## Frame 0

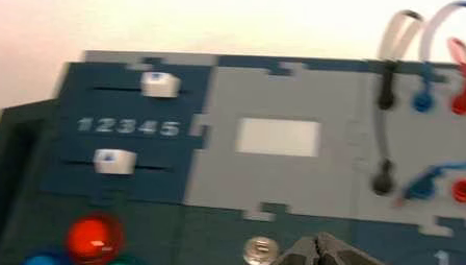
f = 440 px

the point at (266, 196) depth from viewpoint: 0.258m.
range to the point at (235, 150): 0.277m.
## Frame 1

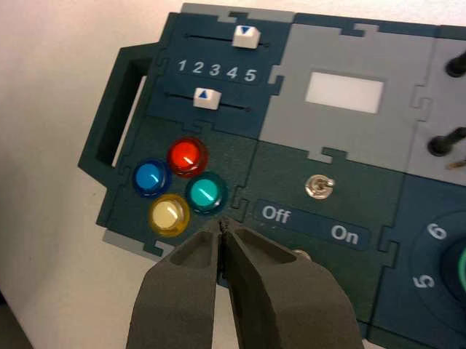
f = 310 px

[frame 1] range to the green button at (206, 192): 0.226m.
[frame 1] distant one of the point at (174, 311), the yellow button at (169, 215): The yellow button at (169, 215).
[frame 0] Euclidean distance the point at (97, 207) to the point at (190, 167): 0.062m.
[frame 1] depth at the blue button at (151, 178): 0.236m.
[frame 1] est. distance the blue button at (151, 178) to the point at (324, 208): 0.128m.
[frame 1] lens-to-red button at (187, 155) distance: 0.235m.
